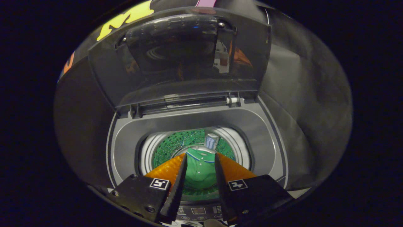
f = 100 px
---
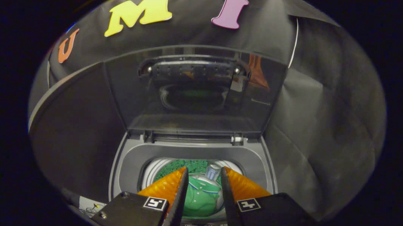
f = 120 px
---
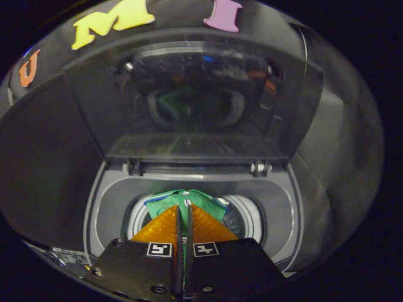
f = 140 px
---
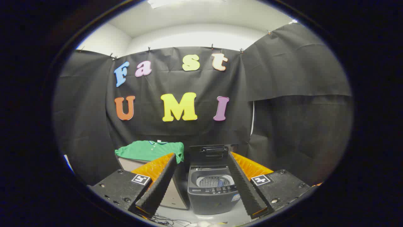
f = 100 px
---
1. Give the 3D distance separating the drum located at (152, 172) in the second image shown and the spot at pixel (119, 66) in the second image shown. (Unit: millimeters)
296mm
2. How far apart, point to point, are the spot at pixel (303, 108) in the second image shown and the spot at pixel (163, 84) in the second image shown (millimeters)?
566mm
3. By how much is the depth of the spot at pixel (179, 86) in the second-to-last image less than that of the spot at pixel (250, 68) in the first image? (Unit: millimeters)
22mm
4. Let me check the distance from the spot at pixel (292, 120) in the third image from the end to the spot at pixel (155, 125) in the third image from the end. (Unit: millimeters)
575mm
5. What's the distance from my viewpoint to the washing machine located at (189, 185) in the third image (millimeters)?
210mm
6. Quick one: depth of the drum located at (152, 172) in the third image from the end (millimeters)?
262mm
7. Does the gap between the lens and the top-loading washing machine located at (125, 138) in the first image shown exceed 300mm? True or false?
false
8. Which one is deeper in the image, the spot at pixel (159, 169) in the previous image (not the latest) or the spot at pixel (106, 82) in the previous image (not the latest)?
the spot at pixel (159, 169) in the previous image (not the latest)
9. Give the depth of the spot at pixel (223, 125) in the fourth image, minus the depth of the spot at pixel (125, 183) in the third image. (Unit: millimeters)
870mm
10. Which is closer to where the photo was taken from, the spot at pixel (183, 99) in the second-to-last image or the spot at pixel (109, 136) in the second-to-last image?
the spot at pixel (183, 99) in the second-to-last image
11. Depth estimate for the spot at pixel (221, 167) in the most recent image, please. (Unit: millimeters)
652mm
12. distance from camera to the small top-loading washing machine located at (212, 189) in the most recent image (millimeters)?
435mm
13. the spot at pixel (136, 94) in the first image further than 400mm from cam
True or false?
false
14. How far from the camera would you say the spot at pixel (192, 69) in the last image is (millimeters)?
940mm
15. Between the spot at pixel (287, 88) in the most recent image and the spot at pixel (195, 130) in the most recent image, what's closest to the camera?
the spot at pixel (287, 88) in the most recent image
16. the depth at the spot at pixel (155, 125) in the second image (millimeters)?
267mm
